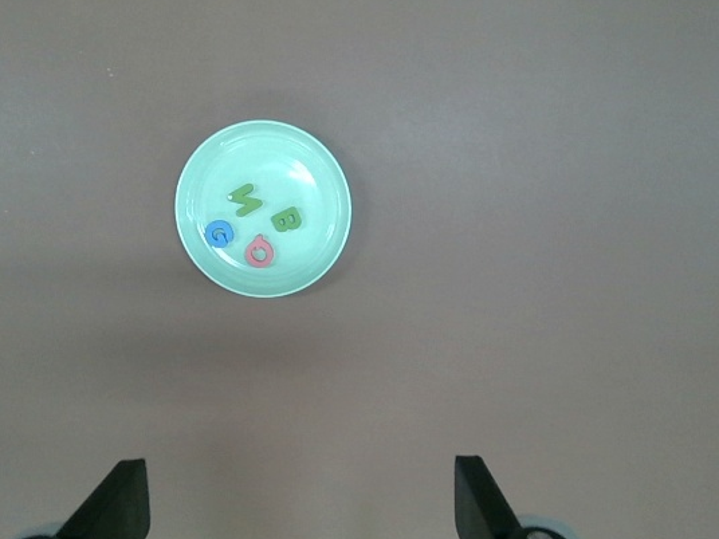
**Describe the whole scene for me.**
A pale green round plate sits on a plain grey-brown surface with four small letter-like pieces on it: two green, one blue and one pinkish red. Two dark gripper fingers poke in at the bottom edge. The rest of the surface is mostly empty.

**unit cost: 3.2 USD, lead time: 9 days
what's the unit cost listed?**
3.2 USD

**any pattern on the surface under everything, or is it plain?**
It's plain, with no printed pattern, just soft shading.

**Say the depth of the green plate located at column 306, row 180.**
approx. 23.6 inches

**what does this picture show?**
A view down at a light green plate holding a few small colored letter shapes, with dark gripper fingers at the bottom edge.

